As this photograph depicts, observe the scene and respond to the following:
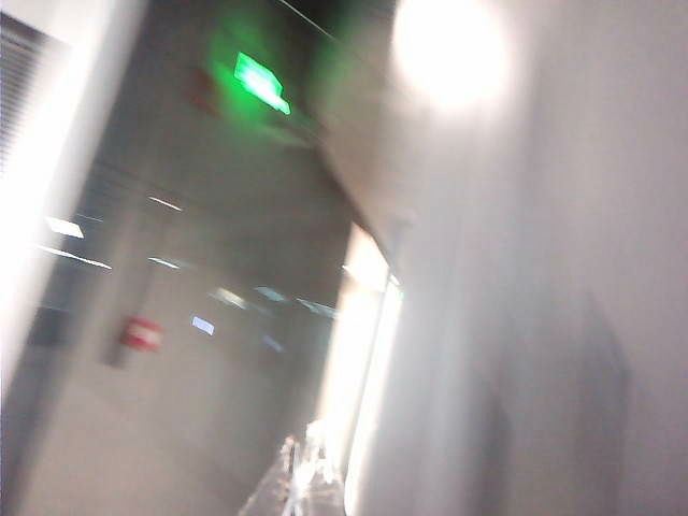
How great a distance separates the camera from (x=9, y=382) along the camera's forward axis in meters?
0.936

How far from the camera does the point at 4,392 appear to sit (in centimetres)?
93.2

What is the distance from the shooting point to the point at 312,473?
84 millimetres
